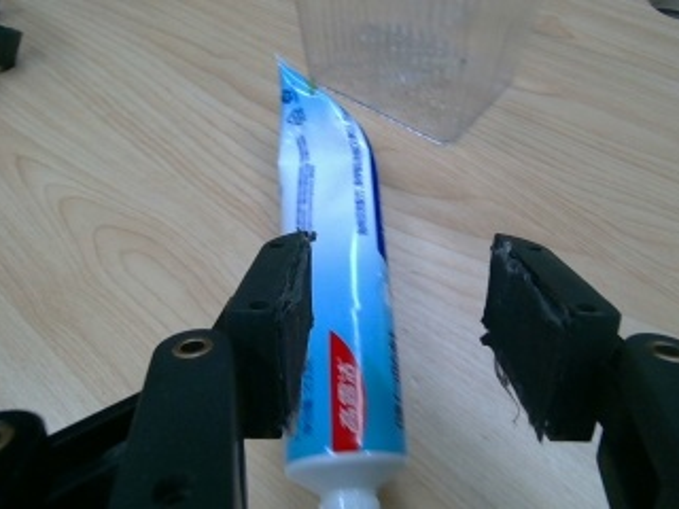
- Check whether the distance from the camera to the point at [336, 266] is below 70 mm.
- no
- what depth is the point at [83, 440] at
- 66 mm
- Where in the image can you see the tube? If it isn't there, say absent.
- [346, 319]
